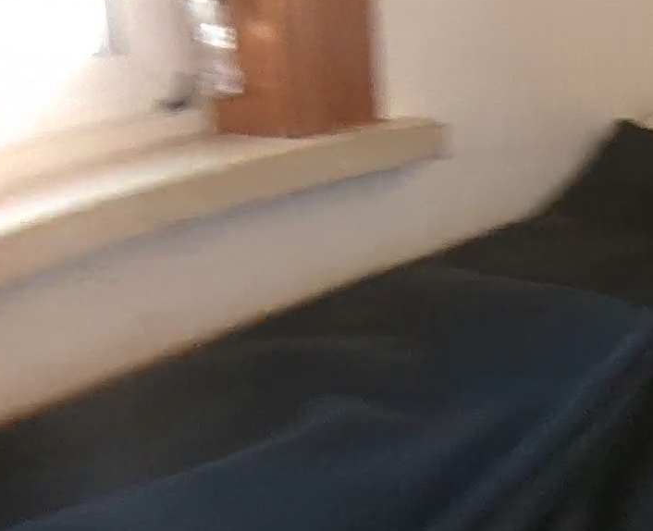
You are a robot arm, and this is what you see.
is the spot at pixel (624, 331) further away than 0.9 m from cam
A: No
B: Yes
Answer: A
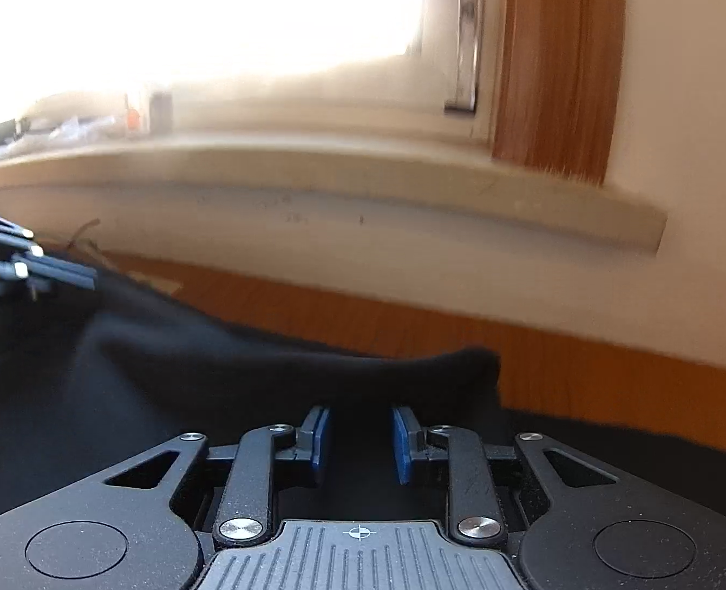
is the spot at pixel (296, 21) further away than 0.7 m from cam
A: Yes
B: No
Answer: B
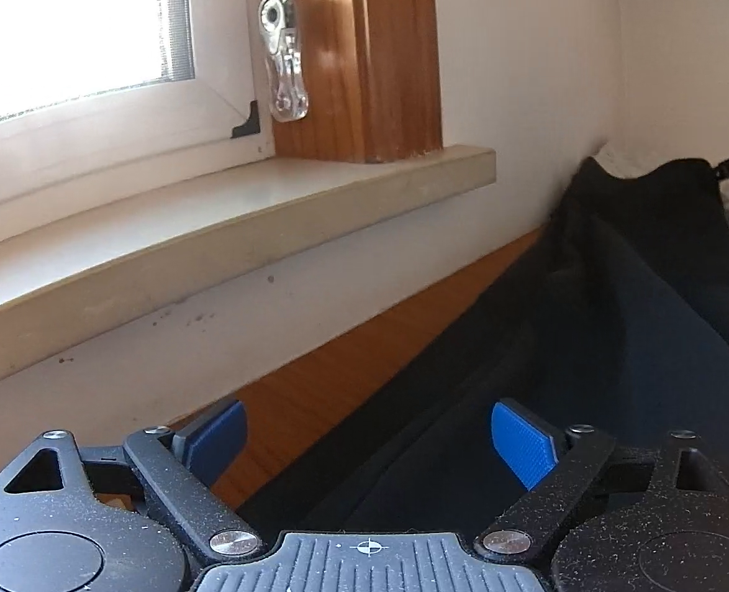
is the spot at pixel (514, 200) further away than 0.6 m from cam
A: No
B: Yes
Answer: A
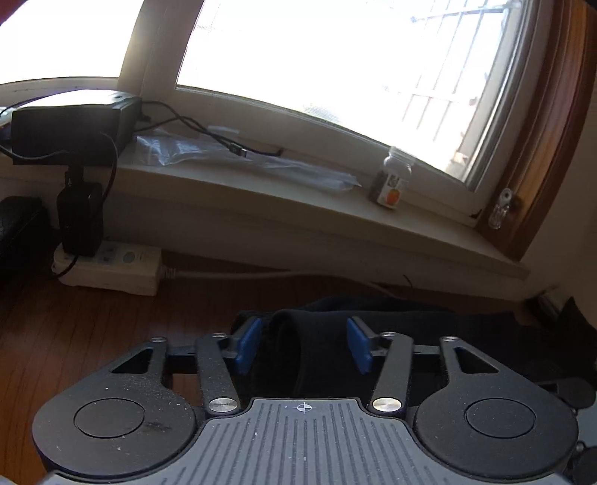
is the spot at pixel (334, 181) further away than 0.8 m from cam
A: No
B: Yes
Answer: A
